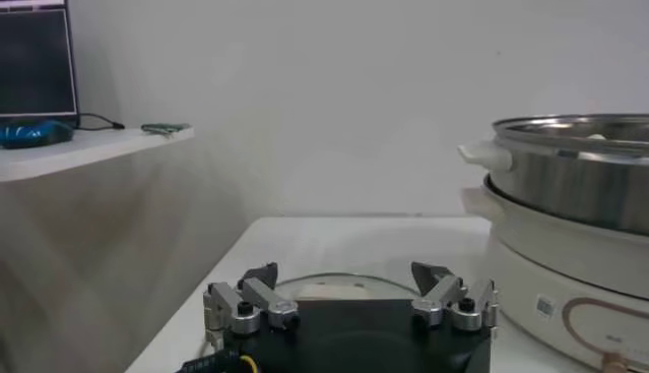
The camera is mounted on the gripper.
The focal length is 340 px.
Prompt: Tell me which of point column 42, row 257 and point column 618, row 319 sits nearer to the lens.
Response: point column 618, row 319

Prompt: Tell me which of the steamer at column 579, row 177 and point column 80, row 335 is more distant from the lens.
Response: point column 80, row 335

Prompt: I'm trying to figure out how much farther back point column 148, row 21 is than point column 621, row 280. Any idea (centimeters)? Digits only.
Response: 41.1

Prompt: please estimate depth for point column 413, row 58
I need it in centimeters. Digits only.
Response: 64.2

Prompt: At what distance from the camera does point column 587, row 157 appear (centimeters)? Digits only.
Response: 27.7

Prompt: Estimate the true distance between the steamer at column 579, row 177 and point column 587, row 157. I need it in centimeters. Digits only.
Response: 1.8

